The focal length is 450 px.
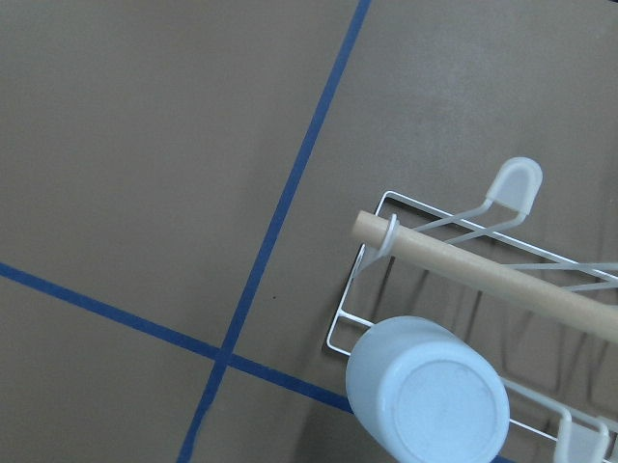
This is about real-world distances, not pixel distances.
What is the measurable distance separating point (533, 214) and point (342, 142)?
0.545ft

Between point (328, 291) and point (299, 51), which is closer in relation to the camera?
point (328, 291)

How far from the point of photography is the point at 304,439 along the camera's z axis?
1.107 ft

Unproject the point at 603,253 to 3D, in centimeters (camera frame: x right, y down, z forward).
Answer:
(23.3, 1.8, 35.4)

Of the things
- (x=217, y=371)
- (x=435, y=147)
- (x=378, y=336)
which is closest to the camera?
(x=378, y=336)

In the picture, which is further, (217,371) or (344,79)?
(344,79)

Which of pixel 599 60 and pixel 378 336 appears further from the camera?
pixel 599 60

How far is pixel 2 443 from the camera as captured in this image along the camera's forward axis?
0.344m

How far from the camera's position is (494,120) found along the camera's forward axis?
0.376 metres

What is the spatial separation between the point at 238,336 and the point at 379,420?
0.183 metres

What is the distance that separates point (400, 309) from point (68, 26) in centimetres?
38.7

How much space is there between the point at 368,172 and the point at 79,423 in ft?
0.994

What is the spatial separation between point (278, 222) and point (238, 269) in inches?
1.99

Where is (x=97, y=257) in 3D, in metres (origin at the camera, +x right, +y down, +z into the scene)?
(-0.175, 0.022, 0.367)

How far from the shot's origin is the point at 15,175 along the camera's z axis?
1.254 ft

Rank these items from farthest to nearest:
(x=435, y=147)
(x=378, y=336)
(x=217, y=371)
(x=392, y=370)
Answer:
(x=435, y=147), (x=217, y=371), (x=378, y=336), (x=392, y=370)

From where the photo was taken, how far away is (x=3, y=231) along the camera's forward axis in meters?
0.374

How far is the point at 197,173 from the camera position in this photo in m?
0.377

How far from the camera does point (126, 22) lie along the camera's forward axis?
0.404 meters

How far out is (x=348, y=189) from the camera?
1.213 feet

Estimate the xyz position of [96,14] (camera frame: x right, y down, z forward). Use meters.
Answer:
(-0.195, -0.197, 0.406)

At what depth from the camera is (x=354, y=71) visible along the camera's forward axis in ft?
1.273

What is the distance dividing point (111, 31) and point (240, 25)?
0.118 meters
